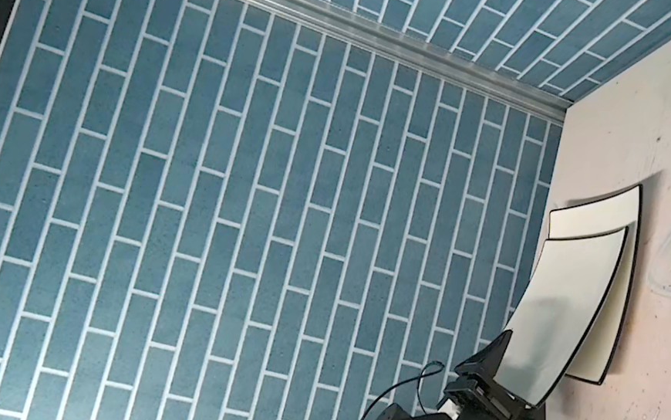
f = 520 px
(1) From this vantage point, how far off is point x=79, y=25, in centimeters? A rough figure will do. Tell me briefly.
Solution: Relative to the camera, point x=79, y=25 sits at a depth of 87 centimeters.
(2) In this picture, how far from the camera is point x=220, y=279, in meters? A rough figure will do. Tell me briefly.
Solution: Point x=220, y=279 lies at roughly 0.83 meters from the camera.
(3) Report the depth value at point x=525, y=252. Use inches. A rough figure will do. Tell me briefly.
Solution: Seen from the camera, point x=525, y=252 lies at a depth of 34 inches.
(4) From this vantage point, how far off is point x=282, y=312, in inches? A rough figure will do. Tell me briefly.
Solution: The distance between the lens and point x=282, y=312 is 33 inches.
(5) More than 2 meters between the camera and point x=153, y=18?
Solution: no
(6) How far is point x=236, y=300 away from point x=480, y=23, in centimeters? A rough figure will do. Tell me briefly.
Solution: From point x=236, y=300 to point x=480, y=23 it is 53 centimeters.
